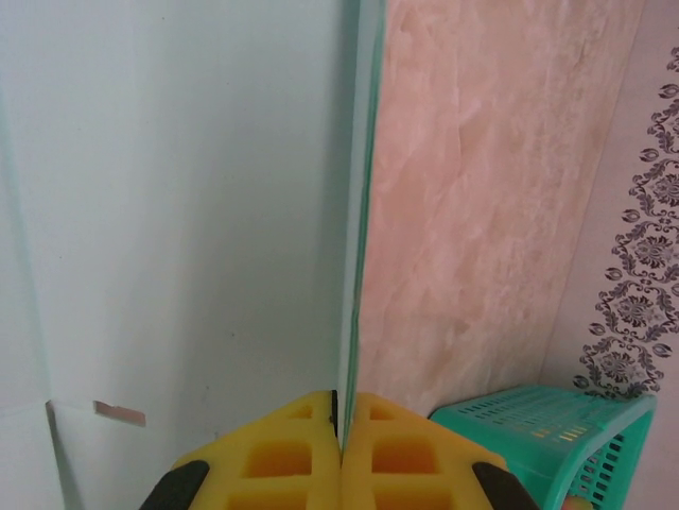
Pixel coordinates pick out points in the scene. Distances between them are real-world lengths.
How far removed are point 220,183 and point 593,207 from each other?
0.412 m

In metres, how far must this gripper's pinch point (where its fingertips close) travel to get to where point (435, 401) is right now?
0.248

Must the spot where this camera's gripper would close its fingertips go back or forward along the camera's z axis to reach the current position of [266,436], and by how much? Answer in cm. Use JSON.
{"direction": "back", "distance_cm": 2.2}

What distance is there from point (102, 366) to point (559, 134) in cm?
36.7

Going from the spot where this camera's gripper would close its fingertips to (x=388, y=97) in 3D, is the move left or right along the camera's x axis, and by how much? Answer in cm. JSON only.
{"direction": "right", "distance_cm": 2.4}

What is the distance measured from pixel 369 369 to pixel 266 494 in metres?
0.200

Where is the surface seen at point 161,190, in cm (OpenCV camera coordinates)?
(-6.3, -2.4, 14.7)

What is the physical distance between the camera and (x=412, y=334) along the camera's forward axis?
275 millimetres

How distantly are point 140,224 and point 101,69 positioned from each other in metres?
0.050

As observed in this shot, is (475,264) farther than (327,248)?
Yes

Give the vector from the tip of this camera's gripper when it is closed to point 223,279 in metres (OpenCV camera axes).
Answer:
(-0.048, -0.027, 0.078)

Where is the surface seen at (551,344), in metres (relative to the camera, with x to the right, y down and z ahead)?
(0.234, 0.094, 0.459)

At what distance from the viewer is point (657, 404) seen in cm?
39.0

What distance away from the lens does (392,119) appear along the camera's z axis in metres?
0.214

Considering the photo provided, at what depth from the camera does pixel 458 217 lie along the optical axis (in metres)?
0.278

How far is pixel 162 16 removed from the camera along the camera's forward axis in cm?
13.4

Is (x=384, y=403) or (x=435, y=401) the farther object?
(x=435, y=401)

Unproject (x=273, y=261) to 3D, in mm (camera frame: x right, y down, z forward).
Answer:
(-29, 1, 184)

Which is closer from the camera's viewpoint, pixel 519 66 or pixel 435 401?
pixel 519 66

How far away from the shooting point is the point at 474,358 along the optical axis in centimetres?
34.6

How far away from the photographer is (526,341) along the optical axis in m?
0.415

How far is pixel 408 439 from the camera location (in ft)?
0.231

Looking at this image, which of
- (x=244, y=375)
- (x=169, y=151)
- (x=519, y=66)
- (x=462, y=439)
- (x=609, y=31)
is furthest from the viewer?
(x=609, y=31)

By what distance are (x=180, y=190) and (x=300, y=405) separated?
0.330 ft

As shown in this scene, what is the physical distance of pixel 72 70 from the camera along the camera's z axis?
121mm

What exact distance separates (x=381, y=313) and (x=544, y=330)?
27.8 centimetres

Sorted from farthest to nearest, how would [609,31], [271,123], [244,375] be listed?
[609,31] → [244,375] → [271,123]
